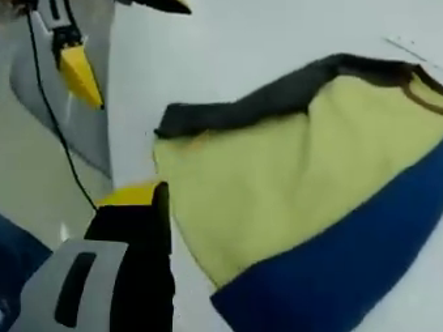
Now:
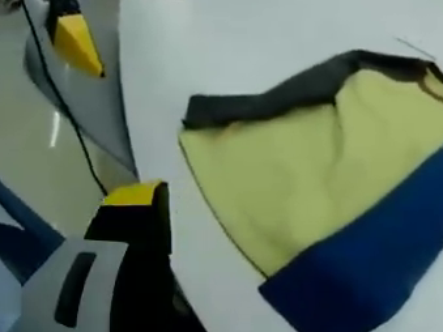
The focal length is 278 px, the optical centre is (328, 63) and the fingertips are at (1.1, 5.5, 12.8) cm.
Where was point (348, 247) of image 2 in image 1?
[308, 261]
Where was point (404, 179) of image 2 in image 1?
[376, 192]
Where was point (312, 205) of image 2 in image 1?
[273, 217]
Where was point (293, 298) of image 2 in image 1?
[243, 310]
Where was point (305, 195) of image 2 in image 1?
[266, 207]
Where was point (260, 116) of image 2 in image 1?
[230, 126]
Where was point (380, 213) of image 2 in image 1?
[347, 226]
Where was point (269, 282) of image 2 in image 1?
[220, 292]
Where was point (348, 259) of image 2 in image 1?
[307, 272]
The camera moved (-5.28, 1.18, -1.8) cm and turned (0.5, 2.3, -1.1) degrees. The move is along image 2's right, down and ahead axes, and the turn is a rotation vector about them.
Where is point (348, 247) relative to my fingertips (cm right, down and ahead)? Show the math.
Match in image 1: (308, 261)
Lens distortion: too large to triangulate
Depth ≈ 19.7 cm
Right of the camera ≈ 1.7 cm
Down from the camera ≈ 15.6 cm
Offset = (right, down, depth) - fingertips = (1.7, 15.6, 19.7) - (1.1, 5.5, 12.8) = (0.6, 10.1, 6.9) cm
Between the fingers? no
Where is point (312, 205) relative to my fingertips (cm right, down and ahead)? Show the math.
Match in image 1: (273, 217)
Lens distortion: too large to triangulate
Depth ≈ 25.1 cm
Right of the camera ≈ -1.6 cm
Down from the camera ≈ 14.2 cm
Offset = (right, down, depth) - fingertips = (-1.6, 14.2, 25.1) - (1.1, 5.5, 12.8) = (-2.7, 8.7, 12.3) cm
Between the fingers? no
